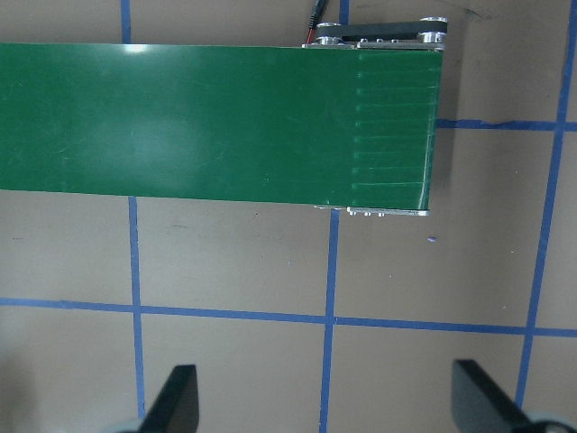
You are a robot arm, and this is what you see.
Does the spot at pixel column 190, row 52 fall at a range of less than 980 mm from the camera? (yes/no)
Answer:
Yes.
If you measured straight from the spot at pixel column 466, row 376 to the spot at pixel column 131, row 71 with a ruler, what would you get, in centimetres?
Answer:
About 39.7 cm.
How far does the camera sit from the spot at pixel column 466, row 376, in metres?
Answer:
About 0.133 m.
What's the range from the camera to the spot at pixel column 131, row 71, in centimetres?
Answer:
About 40.8 cm.
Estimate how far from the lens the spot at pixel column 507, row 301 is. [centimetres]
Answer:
About 50.1 cm.
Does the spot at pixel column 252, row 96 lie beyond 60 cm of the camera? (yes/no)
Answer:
No.
